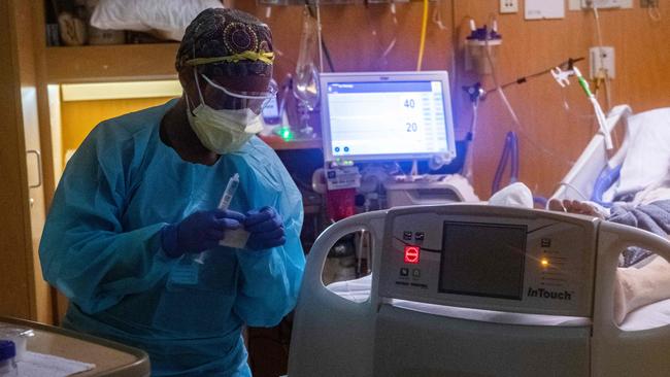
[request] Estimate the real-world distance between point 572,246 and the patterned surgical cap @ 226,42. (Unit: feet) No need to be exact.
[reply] 3 feet.
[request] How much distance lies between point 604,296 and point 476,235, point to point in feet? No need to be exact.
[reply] 1 foot.
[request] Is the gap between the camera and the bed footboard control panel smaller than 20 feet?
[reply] Yes.
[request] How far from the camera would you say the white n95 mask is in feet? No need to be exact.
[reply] 10 feet.
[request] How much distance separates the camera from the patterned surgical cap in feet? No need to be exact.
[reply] 10 feet.
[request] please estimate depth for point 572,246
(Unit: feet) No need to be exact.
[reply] 8 feet.
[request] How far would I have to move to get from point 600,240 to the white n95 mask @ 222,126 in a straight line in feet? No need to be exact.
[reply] 3 feet.
